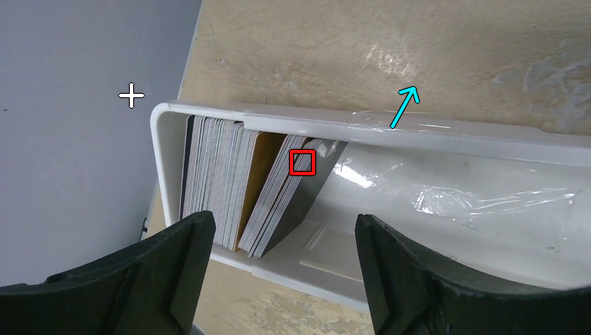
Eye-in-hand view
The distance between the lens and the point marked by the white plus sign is 26.0 cm.
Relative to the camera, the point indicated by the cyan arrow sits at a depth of 16.9 cm.
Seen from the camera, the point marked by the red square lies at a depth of 14.8 cm.
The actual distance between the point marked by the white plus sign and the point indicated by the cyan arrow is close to 23.2 cm.
